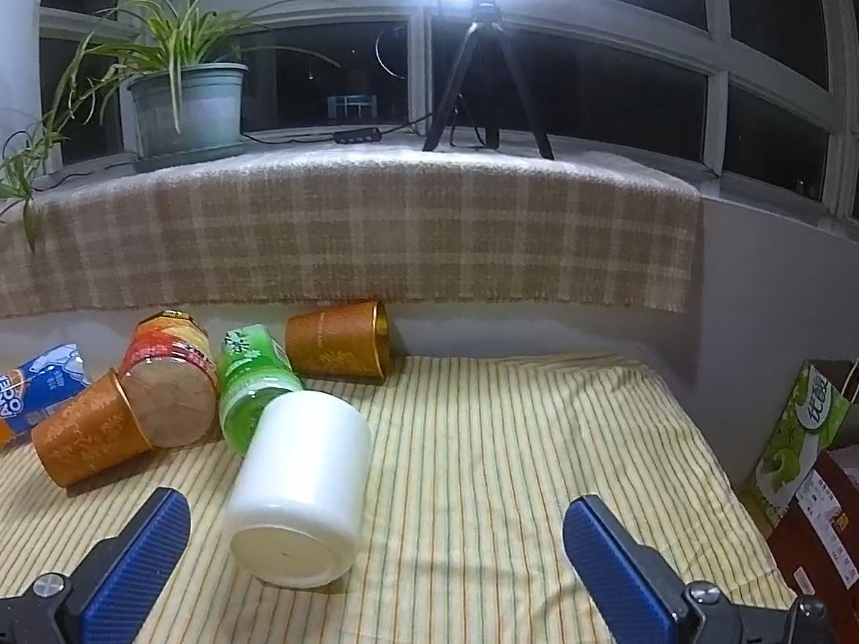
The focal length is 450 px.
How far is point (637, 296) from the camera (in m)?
0.395
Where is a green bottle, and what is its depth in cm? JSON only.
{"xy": [253, 365], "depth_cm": 31.8}
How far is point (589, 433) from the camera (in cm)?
32.7
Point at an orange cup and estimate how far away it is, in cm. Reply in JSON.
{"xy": [94, 432], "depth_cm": 27.6}
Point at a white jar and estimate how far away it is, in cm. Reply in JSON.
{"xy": [297, 498], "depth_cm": 20.6}
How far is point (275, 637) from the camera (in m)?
0.201
